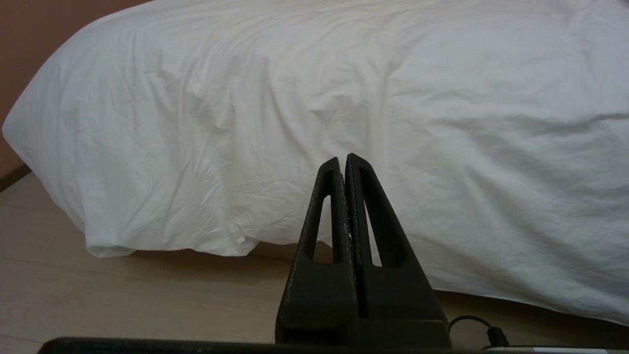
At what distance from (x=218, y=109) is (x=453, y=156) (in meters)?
0.391

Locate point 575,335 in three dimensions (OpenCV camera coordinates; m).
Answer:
(0.573, 0.343, 0.702)

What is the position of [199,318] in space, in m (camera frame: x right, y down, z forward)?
(-0.287, 0.343, 0.789)

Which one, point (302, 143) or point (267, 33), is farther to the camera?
point (267, 33)

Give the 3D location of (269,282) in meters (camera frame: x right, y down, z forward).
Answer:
(-0.124, 0.272, 0.857)

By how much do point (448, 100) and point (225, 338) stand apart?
0.696m

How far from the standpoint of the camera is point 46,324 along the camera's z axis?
0.798 meters

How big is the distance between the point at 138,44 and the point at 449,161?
1.942 ft

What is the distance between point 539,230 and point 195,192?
1.914ft

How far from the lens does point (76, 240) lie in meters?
1.018

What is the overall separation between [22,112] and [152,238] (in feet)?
1.465

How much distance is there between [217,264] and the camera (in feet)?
2.985

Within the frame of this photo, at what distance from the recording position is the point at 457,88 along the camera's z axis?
481 millimetres

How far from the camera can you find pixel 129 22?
2.134ft

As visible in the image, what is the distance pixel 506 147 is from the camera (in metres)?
0.466

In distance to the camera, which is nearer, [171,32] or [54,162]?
[171,32]

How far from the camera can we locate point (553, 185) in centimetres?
46.8

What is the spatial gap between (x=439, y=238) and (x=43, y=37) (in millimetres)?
1741

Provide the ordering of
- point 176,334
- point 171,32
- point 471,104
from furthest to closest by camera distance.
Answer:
point 176,334
point 171,32
point 471,104

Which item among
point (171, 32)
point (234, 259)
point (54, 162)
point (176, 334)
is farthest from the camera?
point (234, 259)

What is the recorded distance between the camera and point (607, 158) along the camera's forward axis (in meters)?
0.442

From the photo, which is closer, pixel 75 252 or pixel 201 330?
pixel 201 330

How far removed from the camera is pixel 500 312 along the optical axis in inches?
29.47
